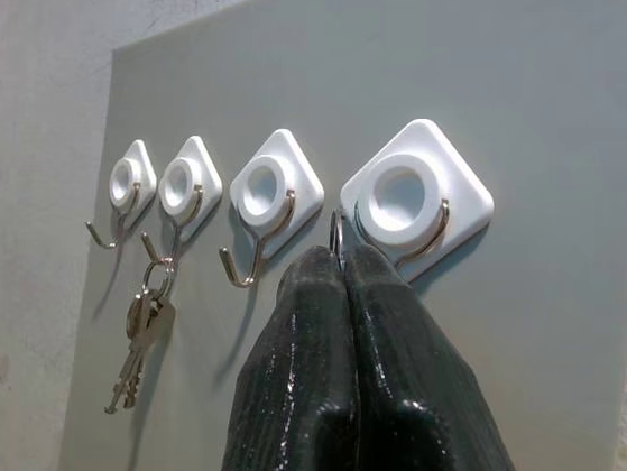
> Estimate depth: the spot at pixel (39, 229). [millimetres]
374 millimetres.
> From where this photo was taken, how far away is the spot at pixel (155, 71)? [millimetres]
259 millimetres.
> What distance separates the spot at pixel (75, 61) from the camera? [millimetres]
350 millimetres.
